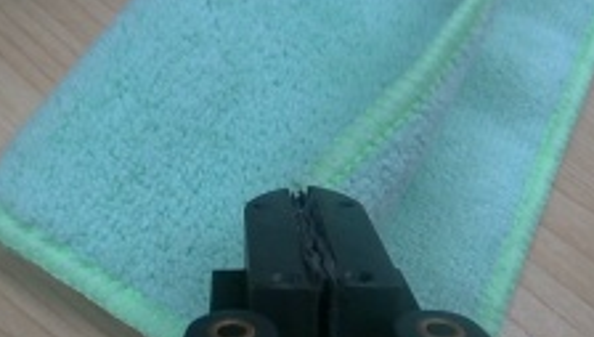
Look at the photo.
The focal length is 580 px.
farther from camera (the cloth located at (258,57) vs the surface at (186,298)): the cloth located at (258,57)
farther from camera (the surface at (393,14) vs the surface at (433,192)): the surface at (393,14)
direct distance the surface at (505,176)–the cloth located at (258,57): 3.0 inches
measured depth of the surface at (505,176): 6.2 inches
